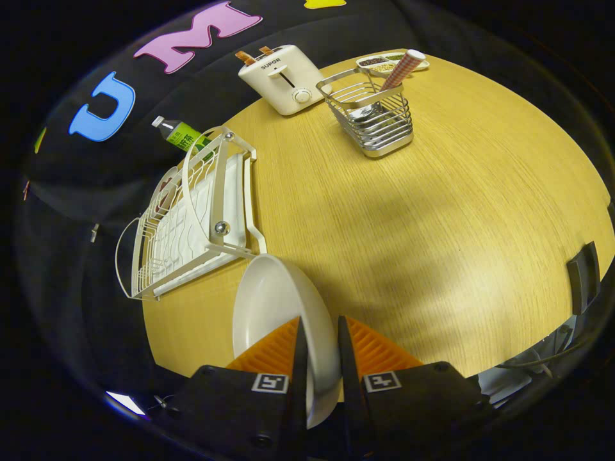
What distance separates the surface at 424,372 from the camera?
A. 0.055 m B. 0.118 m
A. 0.055 m
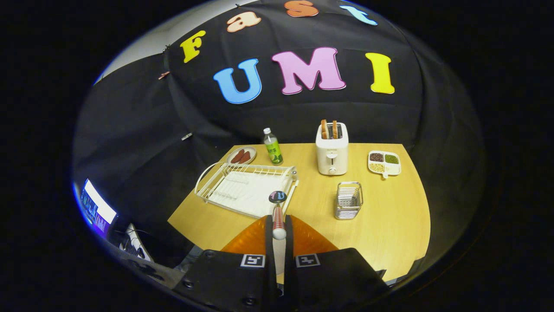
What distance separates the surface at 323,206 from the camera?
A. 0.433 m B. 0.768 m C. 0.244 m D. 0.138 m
A. 0.433 m
